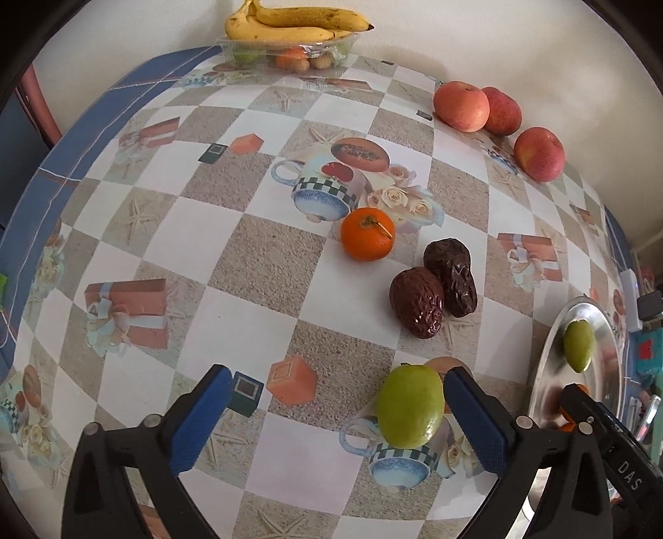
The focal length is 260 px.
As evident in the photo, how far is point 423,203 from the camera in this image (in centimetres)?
19.8

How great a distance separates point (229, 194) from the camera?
7.11 inches

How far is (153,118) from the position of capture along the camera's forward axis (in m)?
0.198

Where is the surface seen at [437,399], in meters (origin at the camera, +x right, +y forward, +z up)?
(0.057, 0.124, -0.060)

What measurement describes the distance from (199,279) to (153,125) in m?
0.228

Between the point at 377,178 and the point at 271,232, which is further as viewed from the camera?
the point at 377,178

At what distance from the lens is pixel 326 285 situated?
0.169 metres

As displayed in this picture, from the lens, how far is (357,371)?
0.509ft

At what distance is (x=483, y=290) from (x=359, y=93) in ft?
0.869

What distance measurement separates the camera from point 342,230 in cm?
16.2

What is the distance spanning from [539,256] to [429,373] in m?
0.193

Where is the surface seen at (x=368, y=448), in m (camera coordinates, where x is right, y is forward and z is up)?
(0.021, 0.140, -0.100)

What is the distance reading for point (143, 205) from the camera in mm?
168

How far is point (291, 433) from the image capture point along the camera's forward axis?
0.138 m

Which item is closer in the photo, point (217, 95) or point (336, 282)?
point (336, 282)

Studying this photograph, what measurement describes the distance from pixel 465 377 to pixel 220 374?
102 millimetres
